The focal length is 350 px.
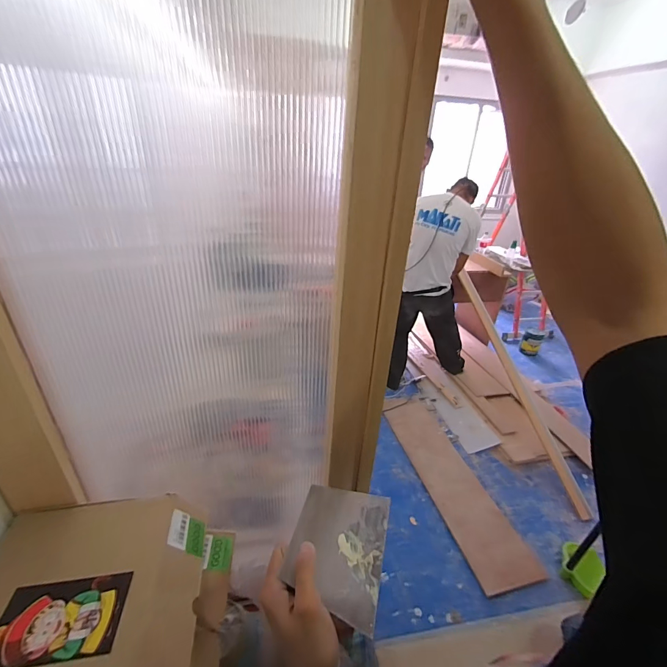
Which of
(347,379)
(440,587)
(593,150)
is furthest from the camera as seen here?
(440,587)

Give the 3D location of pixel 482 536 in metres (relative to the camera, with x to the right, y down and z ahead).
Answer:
(0.767, 1.048, 1.793)

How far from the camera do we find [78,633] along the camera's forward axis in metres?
0.380

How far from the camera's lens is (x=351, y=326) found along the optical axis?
1.471 ft

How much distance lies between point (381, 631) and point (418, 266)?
6.151 feet

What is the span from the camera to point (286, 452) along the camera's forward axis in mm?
997

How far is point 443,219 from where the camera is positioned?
212.6cm

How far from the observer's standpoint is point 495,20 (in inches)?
10.01

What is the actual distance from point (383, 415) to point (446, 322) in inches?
33.05

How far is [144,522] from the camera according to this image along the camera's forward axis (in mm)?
484

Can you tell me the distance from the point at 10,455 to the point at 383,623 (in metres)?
1.527

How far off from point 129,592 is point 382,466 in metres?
1.820

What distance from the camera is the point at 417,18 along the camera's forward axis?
0.313 meters

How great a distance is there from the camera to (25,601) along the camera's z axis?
39.7 centimetres

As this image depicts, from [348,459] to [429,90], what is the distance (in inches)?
19.73

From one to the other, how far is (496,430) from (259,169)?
2150 millimetres

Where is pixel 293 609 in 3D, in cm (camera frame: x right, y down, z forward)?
(-3.7, 25.3, 31.8)

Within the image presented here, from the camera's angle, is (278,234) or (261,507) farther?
(278,234)

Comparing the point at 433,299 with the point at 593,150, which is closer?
the point at 593,150

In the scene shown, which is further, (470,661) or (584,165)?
(470,661)

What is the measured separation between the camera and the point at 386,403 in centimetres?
268.5

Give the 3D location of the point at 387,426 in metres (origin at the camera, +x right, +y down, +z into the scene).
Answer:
(0.377, 0.646, 2.425)

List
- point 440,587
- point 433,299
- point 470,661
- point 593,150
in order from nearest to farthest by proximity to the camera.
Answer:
1. point 593,150
2. point 470,661
3. point 440,587
4. point 433,299
